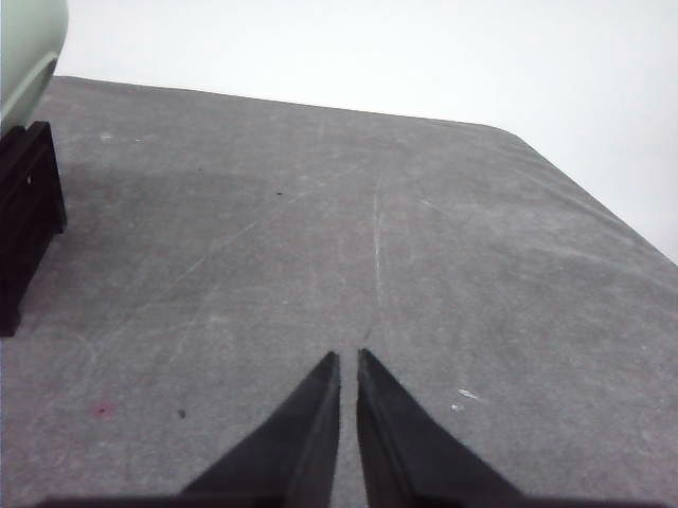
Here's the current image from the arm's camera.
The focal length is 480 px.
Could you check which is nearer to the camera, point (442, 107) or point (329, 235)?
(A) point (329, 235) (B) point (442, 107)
(A)

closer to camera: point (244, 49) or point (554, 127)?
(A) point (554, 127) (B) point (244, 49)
(B)

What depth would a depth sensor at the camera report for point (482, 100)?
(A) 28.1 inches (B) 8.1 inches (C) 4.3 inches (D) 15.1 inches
(A)

